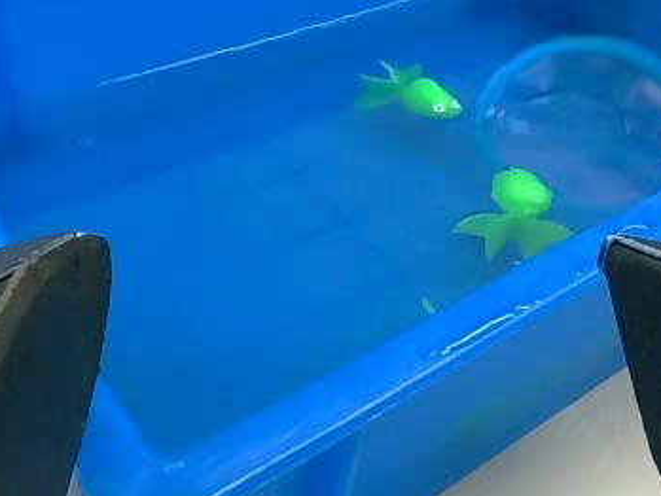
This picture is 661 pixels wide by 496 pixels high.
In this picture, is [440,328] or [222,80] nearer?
[440,328]

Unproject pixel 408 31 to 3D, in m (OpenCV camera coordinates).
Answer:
(0.032, -0.092, 0.320)

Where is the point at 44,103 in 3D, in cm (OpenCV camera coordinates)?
(-9.6, -4.8, 24.7)

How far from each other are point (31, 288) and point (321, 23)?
0.794ft

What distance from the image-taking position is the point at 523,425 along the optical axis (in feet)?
0.63

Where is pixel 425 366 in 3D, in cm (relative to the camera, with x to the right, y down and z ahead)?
(1.5, 1.8, 11.6)

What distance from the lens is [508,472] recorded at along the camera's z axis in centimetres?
19.1

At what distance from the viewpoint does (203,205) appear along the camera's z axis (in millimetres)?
239

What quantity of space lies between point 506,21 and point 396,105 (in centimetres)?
9.2

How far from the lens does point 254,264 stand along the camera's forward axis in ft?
0.73

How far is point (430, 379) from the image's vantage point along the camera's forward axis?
0.381 feet

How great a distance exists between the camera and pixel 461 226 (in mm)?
232

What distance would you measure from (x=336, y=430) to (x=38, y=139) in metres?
0.19

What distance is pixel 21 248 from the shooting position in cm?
8.0

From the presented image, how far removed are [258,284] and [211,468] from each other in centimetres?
11.7

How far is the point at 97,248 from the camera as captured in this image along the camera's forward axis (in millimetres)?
92

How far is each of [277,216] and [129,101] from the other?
0.07m

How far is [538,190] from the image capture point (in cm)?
23.4
